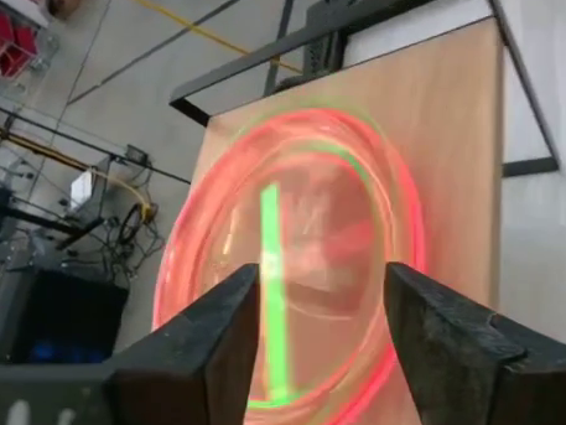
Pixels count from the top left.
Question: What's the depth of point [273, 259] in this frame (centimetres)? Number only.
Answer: 17.6

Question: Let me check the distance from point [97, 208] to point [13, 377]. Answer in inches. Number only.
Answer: 111.2

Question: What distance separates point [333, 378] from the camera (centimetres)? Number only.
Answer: 13.4

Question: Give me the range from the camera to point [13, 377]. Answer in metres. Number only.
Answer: 0.036

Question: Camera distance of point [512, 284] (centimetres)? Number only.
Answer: 24.9

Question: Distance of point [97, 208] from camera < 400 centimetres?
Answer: Yes.

